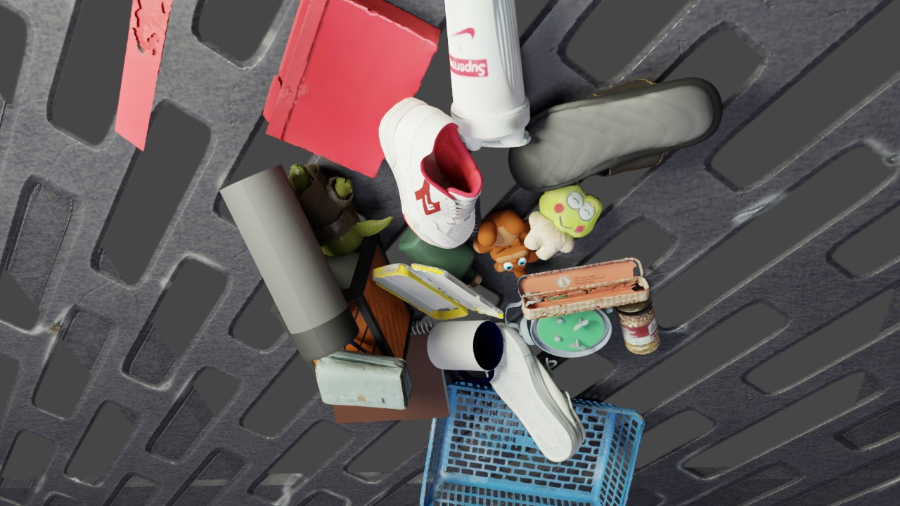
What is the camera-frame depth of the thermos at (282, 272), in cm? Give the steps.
Edges: (250, 176), (334, 352)
Physical size parallel to the image plane ≈ 25.1 cm
Size in the image = √((334 - 250)² + (352 - 176)²) = 195 px
Focal length ≈ 650 px
Distance = focal length × physical size / size in the image = 650 × 25.1 / 195 = 83.7 cm
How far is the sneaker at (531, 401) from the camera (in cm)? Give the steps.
Edges: (497, 324), (583, 438)
Physical size parallel to the image plane ≈ 23.6 cm
Size in the image = √((583 - 497)² + (438 - 324)²) = 143 px
Distance = focal length × physical size / size in the image = 650 × 23.6 / 143 = 107.3 cm
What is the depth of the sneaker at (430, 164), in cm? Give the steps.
Edges: (408, 97), (456, 247)
Physical size parallel to the image plane ≈ 19.7 cm
Size in the image = √((456 - 408)² + (247 - 97)²) = 157 px
Distance = focal length × physical size / size in the image = 650 × 19.7 / 157 = 81.6 cm
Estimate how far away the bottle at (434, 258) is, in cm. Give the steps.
Edges: (398, 243), (481, 277)
Physical size parallel to the image plane ≈ 13.2 cm
Size in the image = √((481 - 398)² + (277 - 243)²) = 90 px
Distance = focal length × physical size / size in the image = 650 × 13.2 / 90 = 95.3 cm
